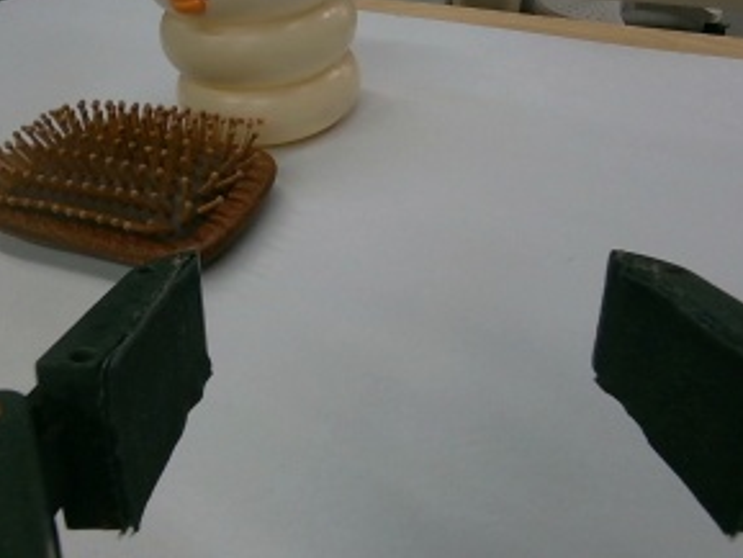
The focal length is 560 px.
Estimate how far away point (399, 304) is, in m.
0.205
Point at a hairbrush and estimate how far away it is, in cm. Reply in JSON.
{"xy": [129, 183], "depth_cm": 23.3}
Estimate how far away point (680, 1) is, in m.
1.215
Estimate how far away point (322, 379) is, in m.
0.183
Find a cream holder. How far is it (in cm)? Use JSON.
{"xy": [258, 16], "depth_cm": 25.0}
